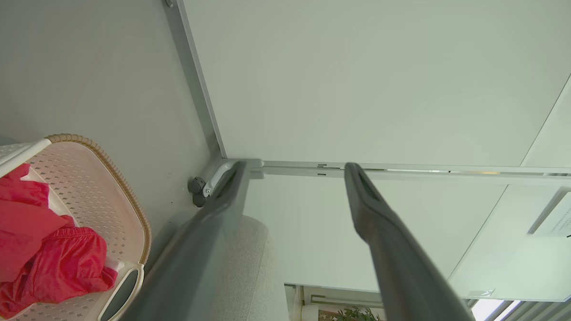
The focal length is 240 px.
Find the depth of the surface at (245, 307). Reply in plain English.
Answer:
0.557m or so.
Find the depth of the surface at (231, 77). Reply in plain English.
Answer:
0.781m or so.
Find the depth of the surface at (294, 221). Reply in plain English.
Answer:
1.145m or so.
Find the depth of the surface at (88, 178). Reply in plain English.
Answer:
0.390m or so.
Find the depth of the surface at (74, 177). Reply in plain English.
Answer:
0.389m or so.
